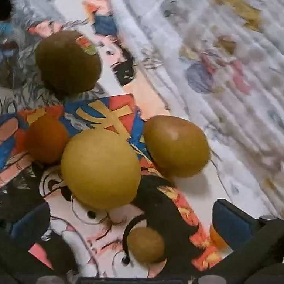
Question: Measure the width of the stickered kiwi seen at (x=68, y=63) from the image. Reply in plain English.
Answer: Side to side, the width of the stickered kiwi seen at (x=68, y=63) is about 0.057 metres.

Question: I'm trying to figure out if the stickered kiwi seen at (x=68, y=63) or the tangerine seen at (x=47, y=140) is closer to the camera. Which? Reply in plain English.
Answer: Between the stickered kiwi seen at (x=68, y=63) and the tangerine seen at (x=47, y=140), the one more in the foreground is the tangerine.

